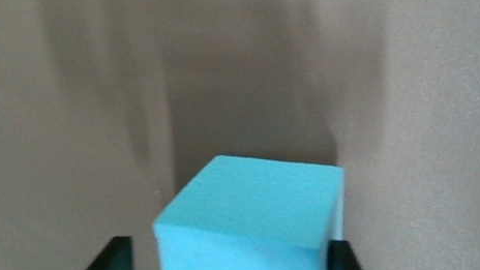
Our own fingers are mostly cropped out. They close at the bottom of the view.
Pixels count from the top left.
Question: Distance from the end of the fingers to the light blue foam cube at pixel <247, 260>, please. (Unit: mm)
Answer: around 36 millimetres

